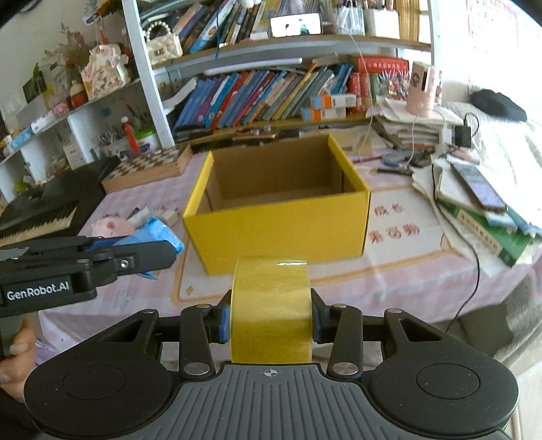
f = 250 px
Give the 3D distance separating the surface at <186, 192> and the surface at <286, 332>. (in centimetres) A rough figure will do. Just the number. 55
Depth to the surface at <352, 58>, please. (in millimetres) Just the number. 710
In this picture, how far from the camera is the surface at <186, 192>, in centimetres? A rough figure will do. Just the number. 59
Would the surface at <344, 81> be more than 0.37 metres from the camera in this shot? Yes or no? yes
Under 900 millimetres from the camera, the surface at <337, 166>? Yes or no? yes
